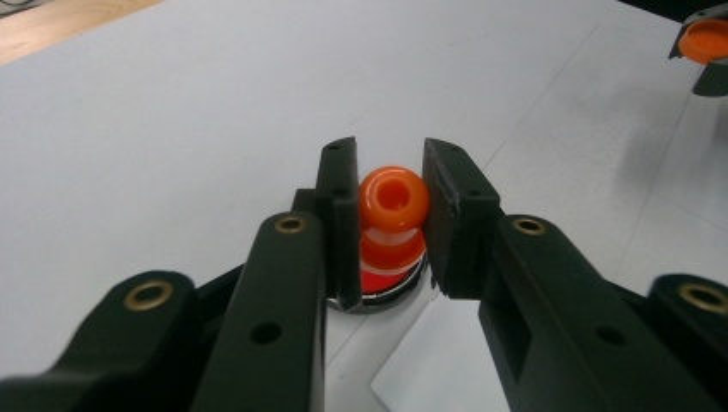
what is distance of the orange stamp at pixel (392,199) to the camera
10.5 cm.
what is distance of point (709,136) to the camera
27.4 cm.
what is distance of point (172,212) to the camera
19.9 cm.
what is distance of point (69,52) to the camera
26.2 cm.
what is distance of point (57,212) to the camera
19.2 cm.
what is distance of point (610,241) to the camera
21.4 cm.
